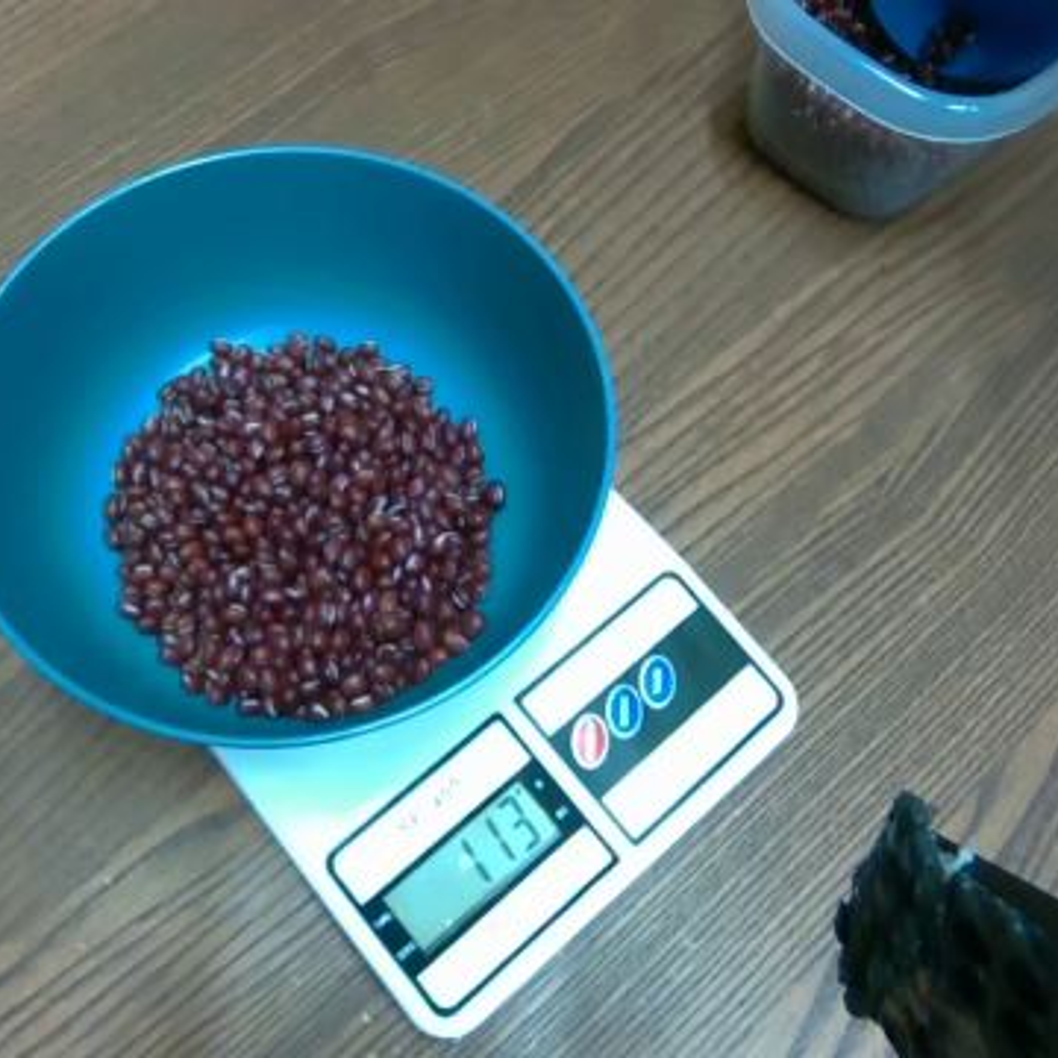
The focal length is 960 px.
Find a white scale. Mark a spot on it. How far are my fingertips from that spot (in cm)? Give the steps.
Where the fingertips would meet: pixel (408, 869), depth: about 9.5 cm
White scale: pixel (468, 824), depth: about 27.8 cm
Forward = object depth - fingertip depth = 27.8 - 9.5 = 18.3 cm
Right of the fingertips: about 1.6 cm
Down from the fingertips: about 5.2 cm
Total distance = sqrt(forward^2 + right^2 + down^2) = sqrt(18.3^2 + 1.6^2 + 5.2^2) = 19.1 cm
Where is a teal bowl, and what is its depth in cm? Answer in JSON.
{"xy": [260, 245], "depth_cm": 28.9}
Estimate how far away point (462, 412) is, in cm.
30.3
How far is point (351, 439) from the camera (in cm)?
28.9
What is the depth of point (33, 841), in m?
0.293
